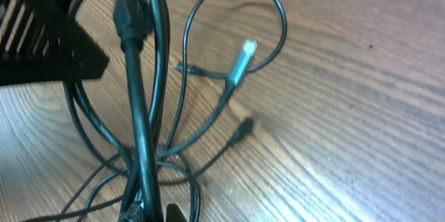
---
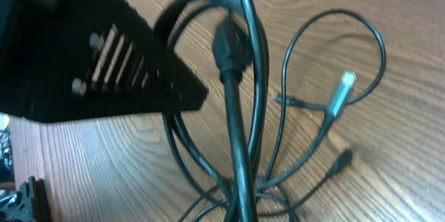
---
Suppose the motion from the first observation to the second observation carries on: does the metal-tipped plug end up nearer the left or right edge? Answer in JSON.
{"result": "right"}
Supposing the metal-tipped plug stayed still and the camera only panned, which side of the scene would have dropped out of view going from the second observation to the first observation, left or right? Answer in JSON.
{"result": "left"}
